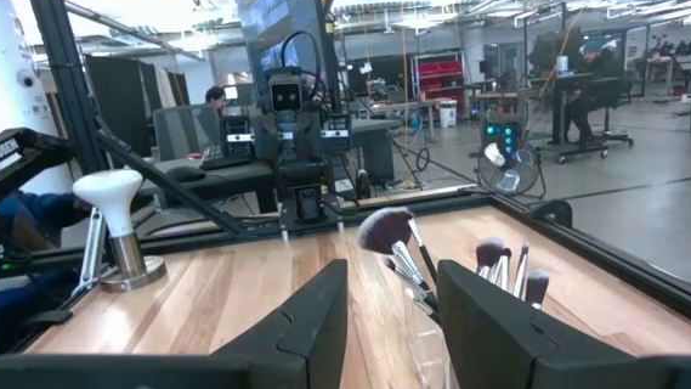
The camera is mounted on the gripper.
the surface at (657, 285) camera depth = 41.4 centimetres.
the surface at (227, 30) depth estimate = 424.2 centimetres.
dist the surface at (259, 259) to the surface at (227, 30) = 417.5 centimetres.
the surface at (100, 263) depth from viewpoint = 65.3 centimetres.
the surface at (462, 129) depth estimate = 465.3 centimetres.
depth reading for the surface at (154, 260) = 66.3 centimetres.
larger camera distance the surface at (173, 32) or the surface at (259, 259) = The surface at (173, 32).
